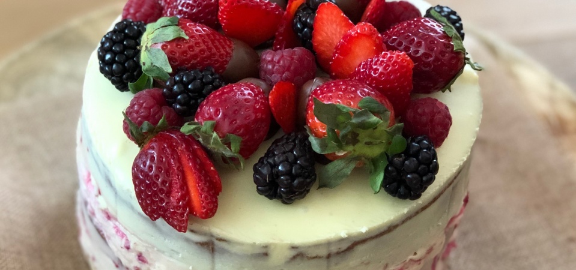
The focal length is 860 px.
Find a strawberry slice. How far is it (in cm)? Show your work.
Location: (355, 50)
Opposite edges: (330, 75), (376, 29)
Span in pixels = √((376 - 330)² + (75 - 29)²) = 65 px
Physical span ≈ 2.4 cm
Distance from the camera = focal length × physical span / span in pixels = 860 × 2.4 / 65 = 31.8 cm
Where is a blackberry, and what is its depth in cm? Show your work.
Location: (122, 53)
Opposite edges: (116, 88), (127, 19)
Span in pixels = √((127 - 116)² + (88 - 19)²) = 70 px
Physical span ≈ 2.7 cm
Distance from the camera = focal length × physical span / span in pixels = 860 × 2.7 / 70 = 33.2 cm
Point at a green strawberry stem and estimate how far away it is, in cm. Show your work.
Location: (355, 140)
Opposite edges: (316, 152), (402, 125)
Span in pixels = √((402 - 316)² + (152 - 125)²) = 90 px
Physical span ≈ 3.1 cm
Distance from the camera = focal length × physical span / span in pixels = 860 × 3.1 / 90 = 29.6 cm
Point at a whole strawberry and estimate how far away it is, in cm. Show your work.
Location: (175, 180)
Opposite edges: (152, 137), (203, 218)
Span in pixels = √((203 - 152)² + (218 - 137)²) = 96 px
Physical span ≈ 3.3 cm
Distance from the camera = focal length × physical span / span in pixels = 860 × 3.3 / 96 = 29.6 cm
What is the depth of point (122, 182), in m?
0.317
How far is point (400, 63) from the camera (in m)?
0.307
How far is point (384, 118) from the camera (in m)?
0.296
